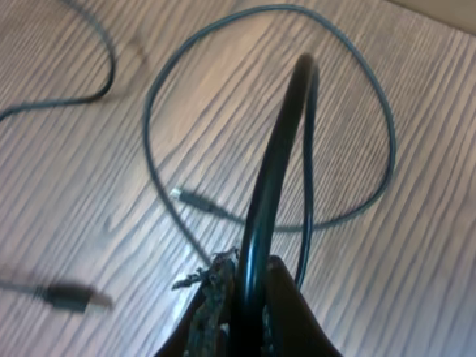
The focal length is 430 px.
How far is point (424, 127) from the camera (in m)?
0.30
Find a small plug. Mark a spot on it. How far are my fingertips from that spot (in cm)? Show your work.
Where the fingertips would meet: at (257, 275), depth ≈ 9.5 cm
Small plug: at (72, 297), depth ≈ 29.0 cm
Ahead = object depth - fingertip depth = 29.0 - 9.5 = 19.5 cm
Right of the fingertips ≈ -12.8 cm
Down from the fingertips ≈ 8.7 cm
Distance = sqrt(ahead^2 + right^2 + down^2) = sqrt(19.5^2 + (-12.8)^2 + 8.7^2) = 24.9 cm
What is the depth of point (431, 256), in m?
0.28
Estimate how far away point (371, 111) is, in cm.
31.1
